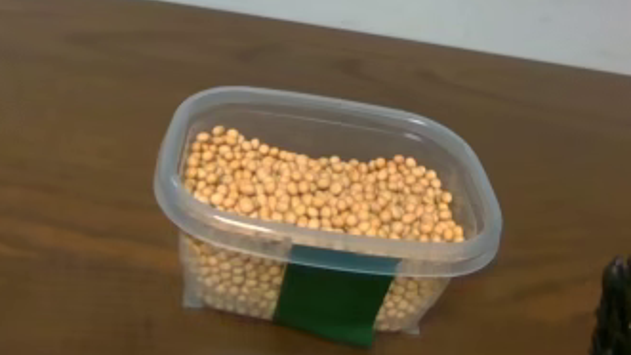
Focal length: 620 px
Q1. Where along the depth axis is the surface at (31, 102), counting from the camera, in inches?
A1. 16.3

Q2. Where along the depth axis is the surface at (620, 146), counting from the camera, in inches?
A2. 21.1

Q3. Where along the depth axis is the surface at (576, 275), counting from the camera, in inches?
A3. 15.0

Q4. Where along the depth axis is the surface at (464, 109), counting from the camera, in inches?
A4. 20.8

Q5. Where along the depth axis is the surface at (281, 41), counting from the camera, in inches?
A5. 22.4

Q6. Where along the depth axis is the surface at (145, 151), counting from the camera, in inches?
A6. 15.6

